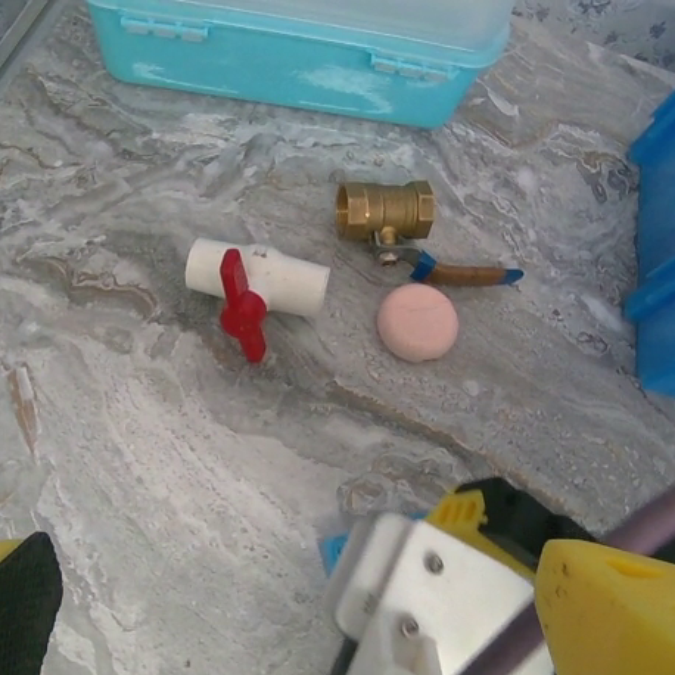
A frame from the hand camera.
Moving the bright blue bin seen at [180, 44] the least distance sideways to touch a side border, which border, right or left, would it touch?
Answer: left
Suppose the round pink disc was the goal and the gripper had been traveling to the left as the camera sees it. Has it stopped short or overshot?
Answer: overshot
